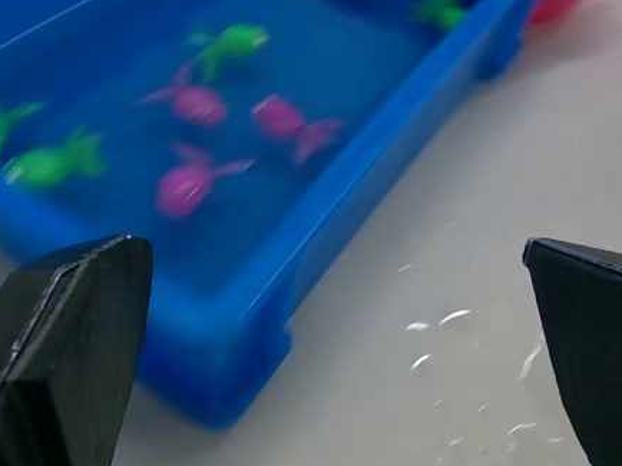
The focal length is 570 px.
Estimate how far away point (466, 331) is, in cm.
22.2
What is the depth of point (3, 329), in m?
0.06
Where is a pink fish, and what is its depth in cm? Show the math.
Pixel: (280, 121)
Edges: (269, 96), (321, 146)
Apparent size = √((321 − 269)² + (146 − 96)²) = 72 px
Real size ≈ 3.3 cm
Depth = focal length × real size / apparent size = 570 × 3.3 / 72 = 26.1 cm
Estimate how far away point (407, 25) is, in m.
0.30
